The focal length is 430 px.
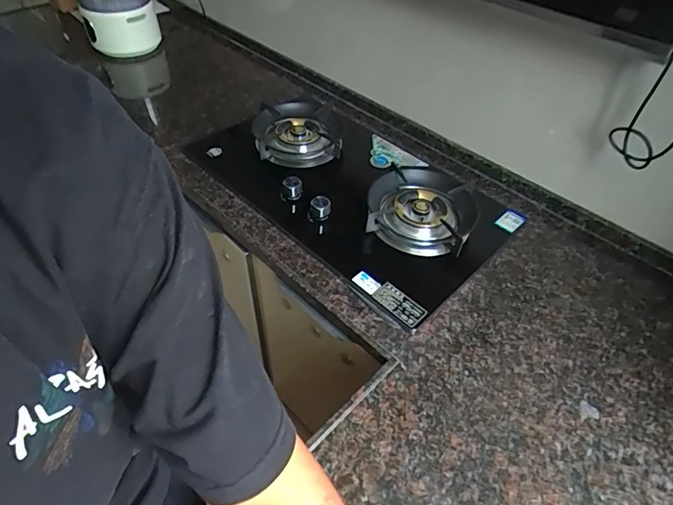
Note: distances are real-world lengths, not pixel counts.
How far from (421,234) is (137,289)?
2.396 feet

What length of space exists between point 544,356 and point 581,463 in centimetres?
17.5

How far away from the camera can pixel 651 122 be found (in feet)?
2.467

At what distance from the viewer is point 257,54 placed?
145.7 cm

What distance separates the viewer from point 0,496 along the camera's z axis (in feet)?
0.732

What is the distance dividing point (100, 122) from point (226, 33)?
60.41 inches

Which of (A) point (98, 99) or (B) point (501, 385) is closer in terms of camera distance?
(A) point (98, 99)

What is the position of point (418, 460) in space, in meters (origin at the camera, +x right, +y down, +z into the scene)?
(0.120, 0.303, 0.621)

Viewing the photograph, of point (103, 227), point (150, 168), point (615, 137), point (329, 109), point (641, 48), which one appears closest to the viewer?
point (103, 227)

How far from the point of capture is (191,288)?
245mm

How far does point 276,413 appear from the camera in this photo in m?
0.279

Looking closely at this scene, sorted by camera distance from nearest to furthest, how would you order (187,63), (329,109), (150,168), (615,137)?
(150,168) < (615,137) < (329,109) < (187,63)

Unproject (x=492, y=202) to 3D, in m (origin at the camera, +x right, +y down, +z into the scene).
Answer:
(0.360, -0.116, 0.984)

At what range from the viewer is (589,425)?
2.177ft

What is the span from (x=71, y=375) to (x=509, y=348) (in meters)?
0.698

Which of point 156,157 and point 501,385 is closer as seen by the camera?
point 156,157

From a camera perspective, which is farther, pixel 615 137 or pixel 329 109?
pixel 329 109

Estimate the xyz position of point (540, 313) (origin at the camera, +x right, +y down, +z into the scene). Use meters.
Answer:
(0.388, 0.116, 0.810)

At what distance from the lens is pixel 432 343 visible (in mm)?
753

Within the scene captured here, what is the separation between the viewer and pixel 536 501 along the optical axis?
59.0 cm

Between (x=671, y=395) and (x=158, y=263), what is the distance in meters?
0.839

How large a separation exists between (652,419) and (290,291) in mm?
654

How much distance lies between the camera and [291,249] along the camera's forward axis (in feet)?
2.922
